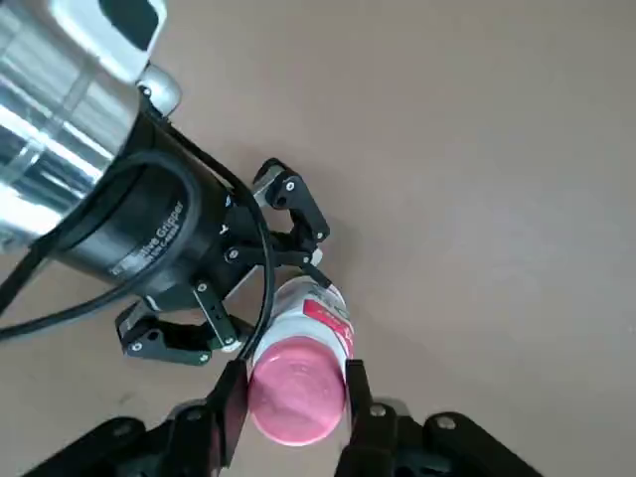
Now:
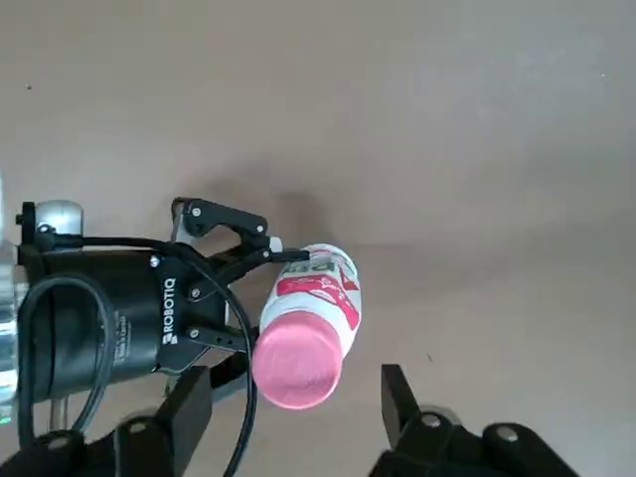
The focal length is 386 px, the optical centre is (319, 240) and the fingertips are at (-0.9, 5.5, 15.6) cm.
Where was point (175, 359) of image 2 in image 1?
[166, 299]
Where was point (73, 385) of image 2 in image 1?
[88, 264]
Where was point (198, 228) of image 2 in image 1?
[279, 200]
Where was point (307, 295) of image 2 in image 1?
[332, 334]
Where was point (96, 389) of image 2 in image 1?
[116, 290]
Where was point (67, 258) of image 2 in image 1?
[168, 143]
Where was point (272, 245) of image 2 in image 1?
[314, 256]
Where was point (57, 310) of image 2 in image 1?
[137, 186]
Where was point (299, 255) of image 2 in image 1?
[321, 280]
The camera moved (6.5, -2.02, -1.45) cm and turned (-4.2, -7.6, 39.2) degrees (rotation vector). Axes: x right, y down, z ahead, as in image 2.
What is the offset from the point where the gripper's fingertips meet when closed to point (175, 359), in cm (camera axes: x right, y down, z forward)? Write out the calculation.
In image 1: (166, 299)
Lens distortion: small
Corrected for the turn = (166, 299) rotated by (4.2, 7.6, -39.2) degrees = (279, 334)
Shift in x = 279 - 175 = 104 px
Pixels from centre = 279 - 319 = -40 px
Depth = (focal length * move right - pixels from centre * move ahead) / shift = (386 * 6.5 - (-40) * (-1.45)) / 104 = (2509 - 58) / 104 = 2451 / 104 = 23.6 cm
Right of the camera = (x - centre x) * depth / focal length = (175 - 319) * 23.6 / 386 = -8.8 cm
Down from the camera = (y - centre y) * depth / focal length = (359 - 240) * 23.6 / 386 = 7.3 cm
From the fingertips = (right, down, depth) - fingertips = (-8.8, 7.3, 23.6) - (-0.9, 5.5, 15.6) = (-7.9, 1.8, 8.0) cm
Would the fingertips close on that exact spot? no
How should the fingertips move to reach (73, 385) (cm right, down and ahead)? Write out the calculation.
In image 1: (88, 264)
Lens distortion: small
Corrected for the turn = (88, 264) rotated by (4.2, 7.6, -39.2) degrees = (204, 351)
Shift in x = 204 - 73 = 131 px
Pixels from centre = 204 - 319 = -115 px
Depth = (focal length * move right - pixels from centre * move ahead) / shift = (386 * 6.5 - (-115) * (-1.45)) / 131 = (2509 - 166.75) / 131 = 2342.25 / 131 = 17.9 cm
Right of the camera ~ -11.6 cm
Down from the camera ~ 6.8 cm
From the fingertips = (right, down, depth) - fingertips = (-11.6, 6.8, 17.9) - (-0.9, 5.5, 15.6) = (-10.7, 1.3, 2.3) cm
Would the fingertips close on that exact spot? no
